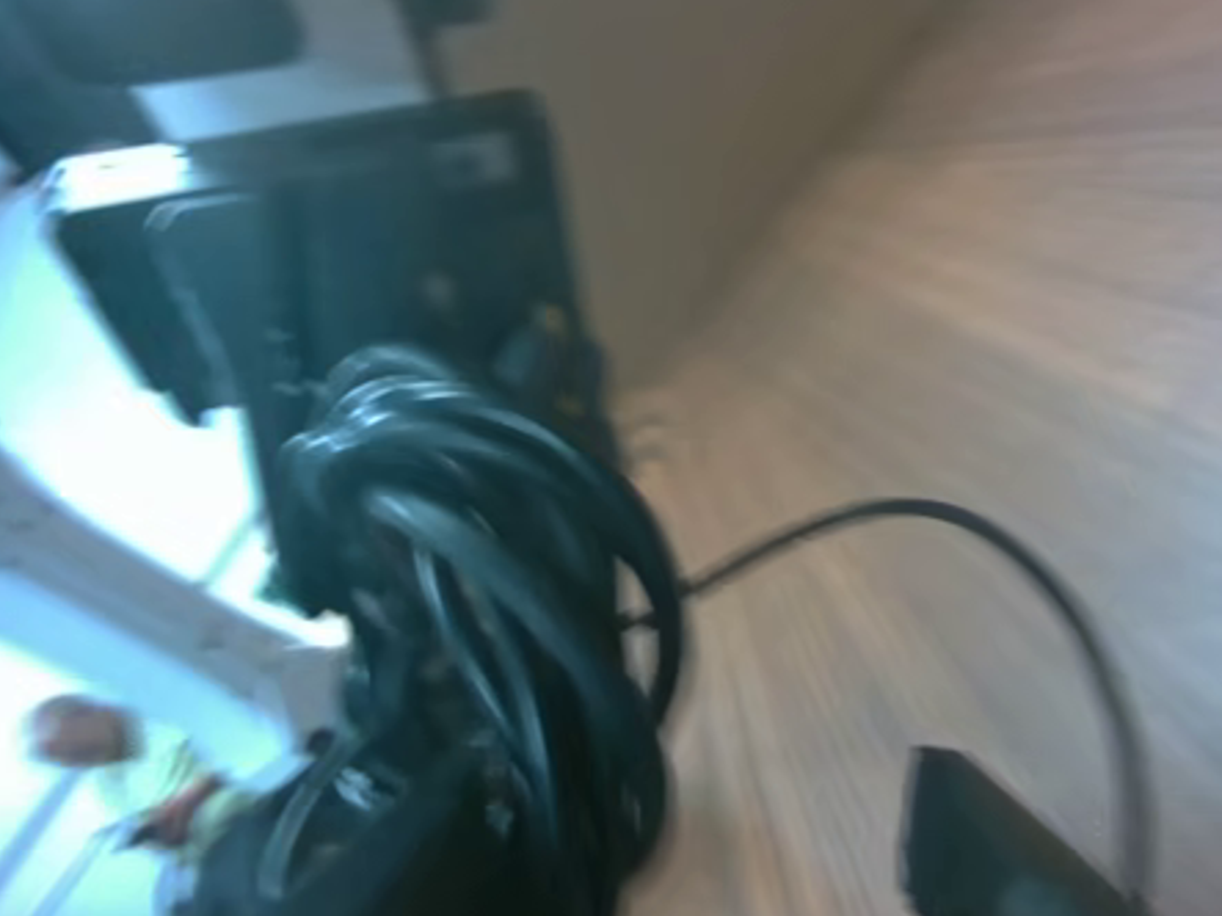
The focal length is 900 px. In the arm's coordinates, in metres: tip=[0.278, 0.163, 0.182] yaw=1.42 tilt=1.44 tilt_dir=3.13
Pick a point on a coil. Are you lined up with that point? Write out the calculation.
Coil: at (489, 564)
Spot straight below the gripper: below the image
Offset right in the image ≈ -0.005 m
Offset up in the image ≈ 0.017 m
Image right, in the arm's axes = (cos(yaw), sin(yaw)) = (cos(1.42), sin(1.42)) = (0.150, 0.989)
Image up, in the arm's axes = (-sin(yaw), cos(yaw)) = (-0.989, 0.150)
Move = offset right · image right + offset up · image up = -0.005 · (0.150, 0.989) + 0.017 · (-0.989, 0.150) = (-0.018, -0.002) m
Target = tip + move = (0.278, 0.163) + (-0.018, -0.002) = (0.260, 0.161) m
Distance to move = √((-0.018)² + (-0.002)²) = 0.018 m
Lined up (within 0.02 m)? 0.018 < 0.02, so yes
